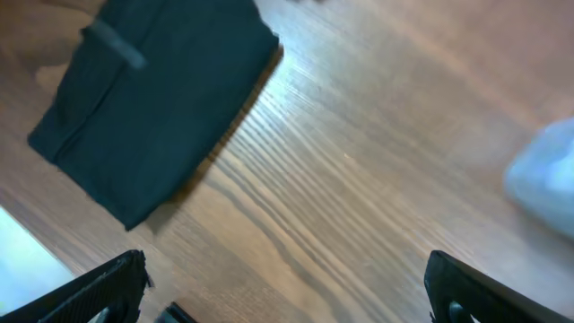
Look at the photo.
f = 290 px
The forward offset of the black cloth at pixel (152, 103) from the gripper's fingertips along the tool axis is 7.5 in.
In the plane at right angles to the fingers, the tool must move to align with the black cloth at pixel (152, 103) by 4.9 in to the left and 0.1 in up.
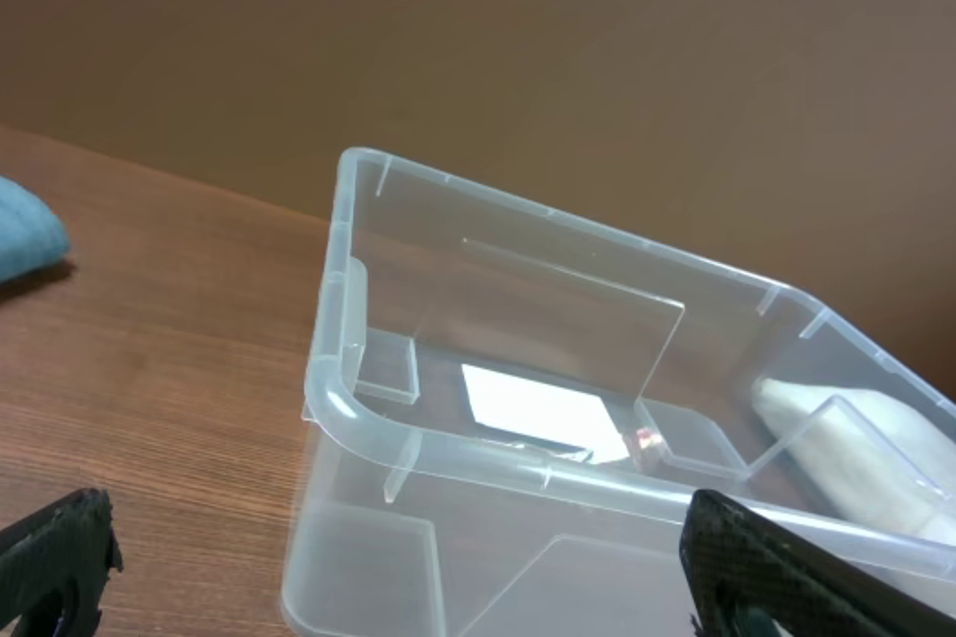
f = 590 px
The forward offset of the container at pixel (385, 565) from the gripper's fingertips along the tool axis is 3.1 in.
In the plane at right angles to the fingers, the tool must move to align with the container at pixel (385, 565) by 0.2 in to the left and 4.1 in down.
